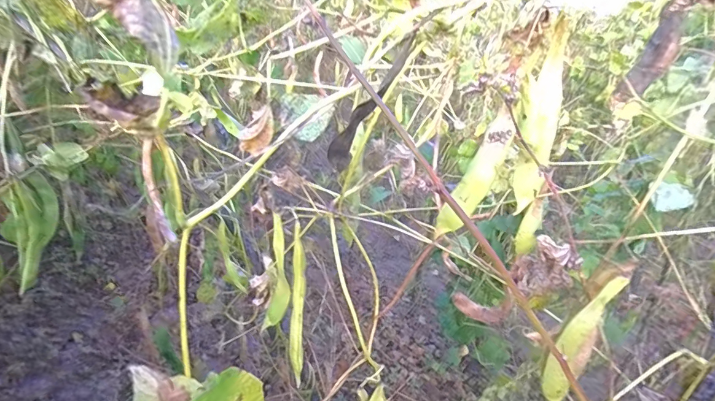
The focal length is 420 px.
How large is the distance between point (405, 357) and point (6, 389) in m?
1.70

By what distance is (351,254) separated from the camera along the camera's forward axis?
258.5 centimetres

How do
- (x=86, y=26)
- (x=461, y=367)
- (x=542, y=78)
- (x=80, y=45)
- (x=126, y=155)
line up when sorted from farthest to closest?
1. (x=461, y=367)
2. (x=126, y=155)
3. (x=86, y=26)
4. (x=80, y=45)
5. (x=542, y=78)

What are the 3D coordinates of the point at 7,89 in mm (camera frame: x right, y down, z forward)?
(-486, -154, 578)

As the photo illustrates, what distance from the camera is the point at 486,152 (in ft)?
1.06

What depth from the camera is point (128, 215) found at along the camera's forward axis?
8.103 ft

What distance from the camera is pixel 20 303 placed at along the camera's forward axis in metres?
2.05

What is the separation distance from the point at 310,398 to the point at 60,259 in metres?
2.13

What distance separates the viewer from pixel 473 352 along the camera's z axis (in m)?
1.81

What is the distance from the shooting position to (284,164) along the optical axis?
1.668ft

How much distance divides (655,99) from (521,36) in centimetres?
13.0

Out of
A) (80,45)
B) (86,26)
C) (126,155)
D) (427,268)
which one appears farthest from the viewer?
(427,268)

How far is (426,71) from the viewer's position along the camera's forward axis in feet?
1.15

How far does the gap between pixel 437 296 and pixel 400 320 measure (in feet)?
0.80

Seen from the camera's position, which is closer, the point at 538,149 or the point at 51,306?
the point at 538,149

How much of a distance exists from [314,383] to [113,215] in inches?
81.42

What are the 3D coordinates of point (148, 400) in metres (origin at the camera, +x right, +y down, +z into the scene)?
(-0.085, 0.082, 0.169)

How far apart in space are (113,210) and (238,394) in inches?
101.90

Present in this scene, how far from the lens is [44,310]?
81.88 inches

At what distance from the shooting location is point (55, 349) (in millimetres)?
1857

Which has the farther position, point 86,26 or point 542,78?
point 86,26

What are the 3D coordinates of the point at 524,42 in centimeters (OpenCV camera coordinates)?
(11.8, -11.2, 29.3)

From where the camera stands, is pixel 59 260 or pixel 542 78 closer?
pixel 542 78
